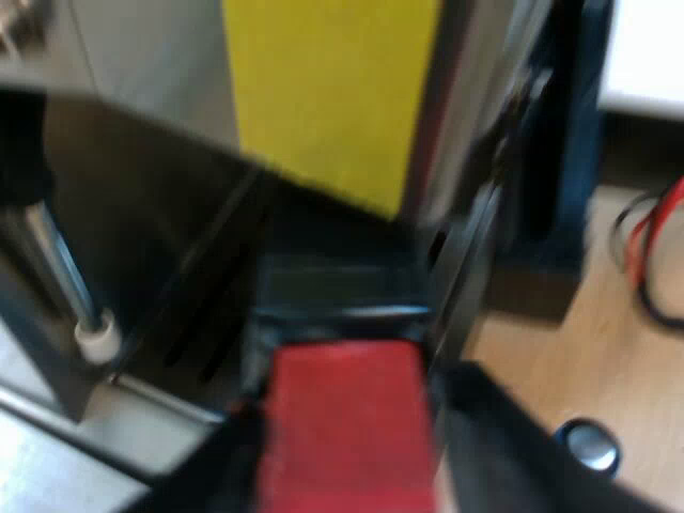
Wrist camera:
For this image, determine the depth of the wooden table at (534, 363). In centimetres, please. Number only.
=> 31.7
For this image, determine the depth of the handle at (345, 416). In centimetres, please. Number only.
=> 8.5
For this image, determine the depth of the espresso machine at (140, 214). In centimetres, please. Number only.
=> 22.8
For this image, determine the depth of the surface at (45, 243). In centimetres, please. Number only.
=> 17.6
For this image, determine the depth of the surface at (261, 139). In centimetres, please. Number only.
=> 8.8
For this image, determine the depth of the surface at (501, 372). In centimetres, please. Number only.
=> 31.4
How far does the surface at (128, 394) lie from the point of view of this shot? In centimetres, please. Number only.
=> 24.3
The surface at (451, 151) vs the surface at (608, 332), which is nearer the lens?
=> surface at (451, 151)
